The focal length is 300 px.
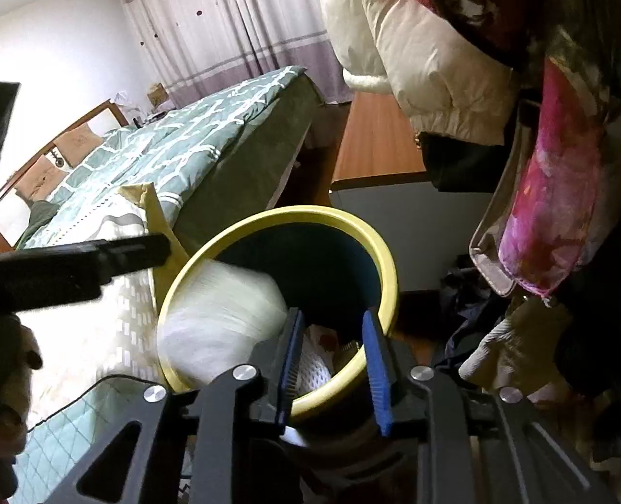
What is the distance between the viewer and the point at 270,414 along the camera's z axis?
0.067 meters

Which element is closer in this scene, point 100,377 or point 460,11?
point 460,11

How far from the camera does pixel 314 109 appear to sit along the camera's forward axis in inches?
74.16

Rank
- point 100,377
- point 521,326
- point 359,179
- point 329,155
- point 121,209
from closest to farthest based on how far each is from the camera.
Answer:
1. point 100,377
2. point 521,326
3. point 121,209
4. point 359,179
5. point 329,155

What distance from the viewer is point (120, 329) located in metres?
0.217

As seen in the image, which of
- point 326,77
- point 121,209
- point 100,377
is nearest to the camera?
point 100,377

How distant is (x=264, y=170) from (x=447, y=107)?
1.120 meters

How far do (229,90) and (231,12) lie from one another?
1.206 m

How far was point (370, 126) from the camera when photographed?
2.431 ft

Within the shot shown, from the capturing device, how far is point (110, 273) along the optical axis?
4.40 inches

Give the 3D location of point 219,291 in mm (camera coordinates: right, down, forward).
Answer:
(-96, 42, 300)

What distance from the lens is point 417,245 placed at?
2.080 ft

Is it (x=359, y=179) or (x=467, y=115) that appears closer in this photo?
(x=467, y=115)

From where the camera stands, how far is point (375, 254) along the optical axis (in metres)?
0.252

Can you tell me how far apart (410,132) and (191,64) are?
301.5 centimetres

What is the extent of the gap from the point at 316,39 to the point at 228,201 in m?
2.201

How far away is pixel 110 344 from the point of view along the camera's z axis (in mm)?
202

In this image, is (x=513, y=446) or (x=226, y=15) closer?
(x=513, y=446)

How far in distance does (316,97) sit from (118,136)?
5.894 feet

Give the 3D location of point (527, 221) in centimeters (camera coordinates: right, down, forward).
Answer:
(13.0, -1.8, 14.1)

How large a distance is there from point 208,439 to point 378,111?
3.013 feet

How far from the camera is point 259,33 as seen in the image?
225.1 cm

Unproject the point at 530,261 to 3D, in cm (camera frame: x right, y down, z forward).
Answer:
(14.4, 0.7, 15.4)
